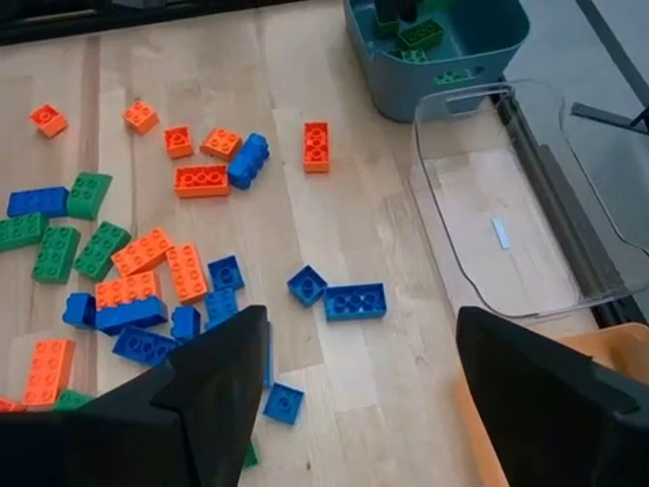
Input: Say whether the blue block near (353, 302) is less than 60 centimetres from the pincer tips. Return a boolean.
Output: True
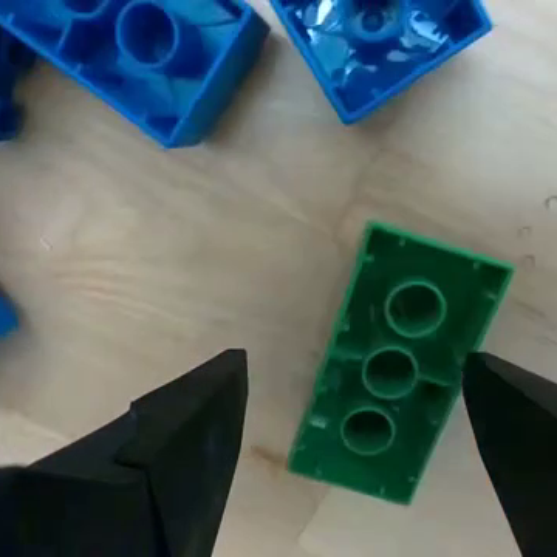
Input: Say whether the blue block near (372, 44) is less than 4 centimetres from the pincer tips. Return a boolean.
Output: False
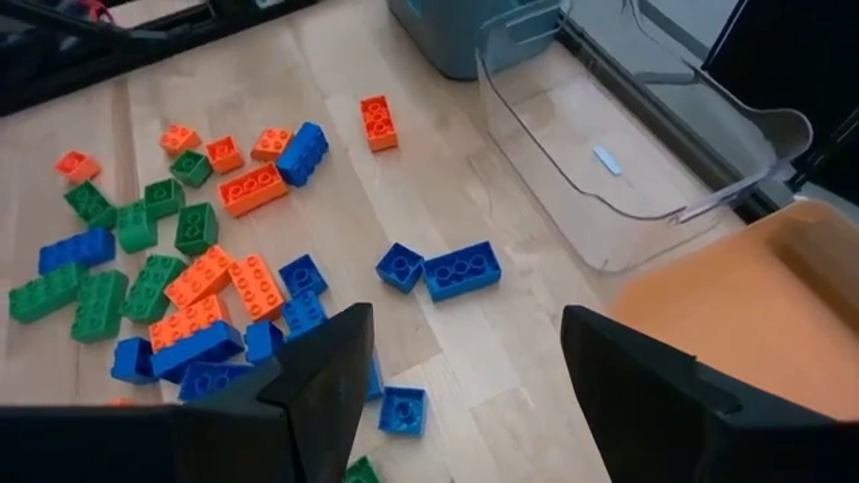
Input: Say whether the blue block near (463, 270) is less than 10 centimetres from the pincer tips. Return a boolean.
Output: False
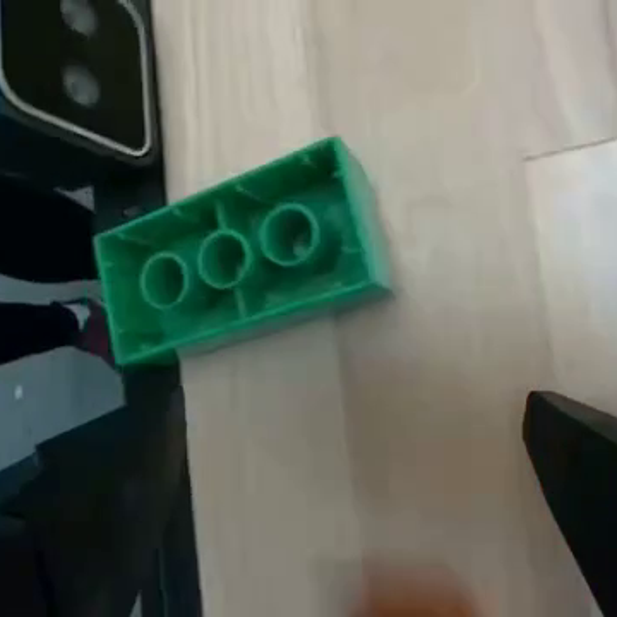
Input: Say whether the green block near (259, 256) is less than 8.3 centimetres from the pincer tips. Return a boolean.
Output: True
